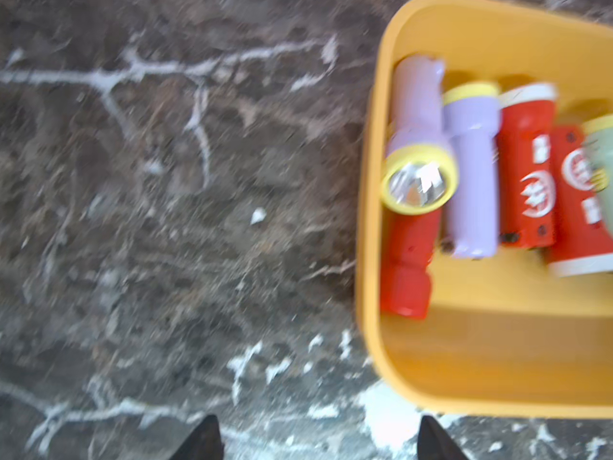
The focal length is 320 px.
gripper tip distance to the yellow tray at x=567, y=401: 0.204 m
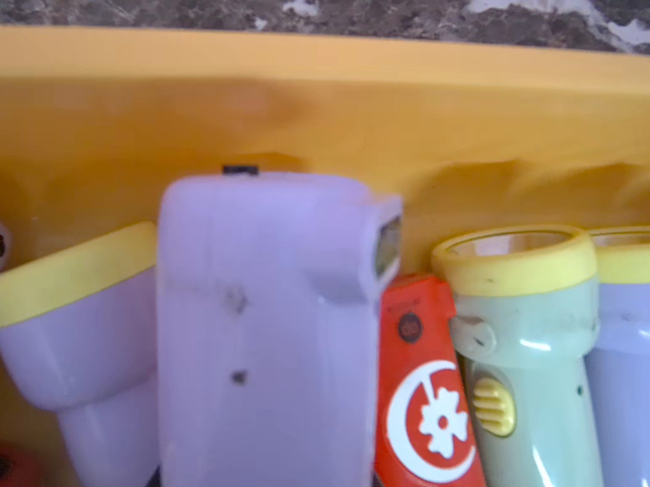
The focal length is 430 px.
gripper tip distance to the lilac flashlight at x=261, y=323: 0.049 m
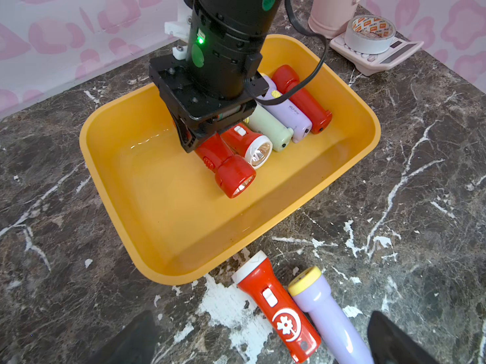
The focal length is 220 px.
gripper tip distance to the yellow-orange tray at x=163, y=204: 0.261 m
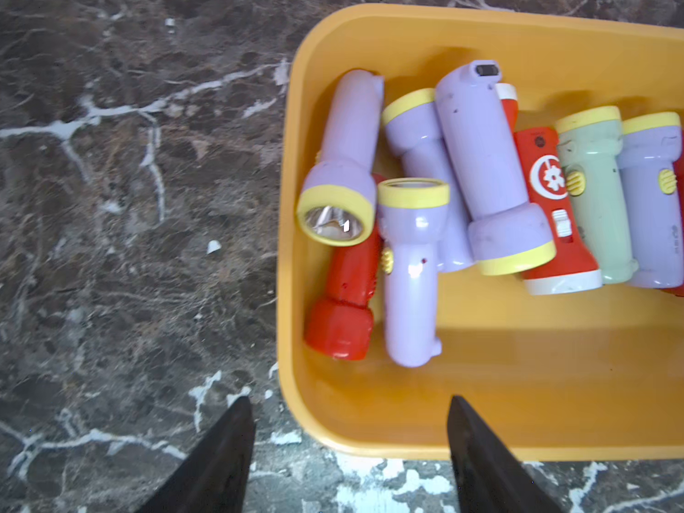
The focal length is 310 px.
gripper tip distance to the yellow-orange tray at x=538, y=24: 0.229 m
